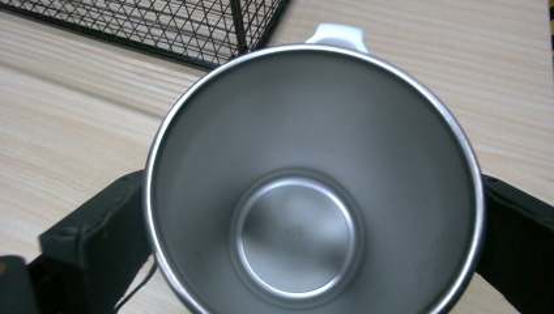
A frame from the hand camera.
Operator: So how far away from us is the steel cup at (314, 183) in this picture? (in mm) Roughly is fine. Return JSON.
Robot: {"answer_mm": 102}
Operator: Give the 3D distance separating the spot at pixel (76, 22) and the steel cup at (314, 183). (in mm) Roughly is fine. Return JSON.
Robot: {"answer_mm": 265}
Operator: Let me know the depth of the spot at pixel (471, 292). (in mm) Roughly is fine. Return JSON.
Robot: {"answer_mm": 150}
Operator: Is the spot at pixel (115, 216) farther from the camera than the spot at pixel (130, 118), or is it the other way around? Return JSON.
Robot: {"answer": "spot at pixel (130, 118)"}
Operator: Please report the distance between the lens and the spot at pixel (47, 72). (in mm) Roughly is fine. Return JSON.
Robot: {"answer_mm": 225}
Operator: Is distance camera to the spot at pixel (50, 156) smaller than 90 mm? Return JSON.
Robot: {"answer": false}
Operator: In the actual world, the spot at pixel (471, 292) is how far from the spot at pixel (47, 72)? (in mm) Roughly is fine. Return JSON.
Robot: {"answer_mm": 328}
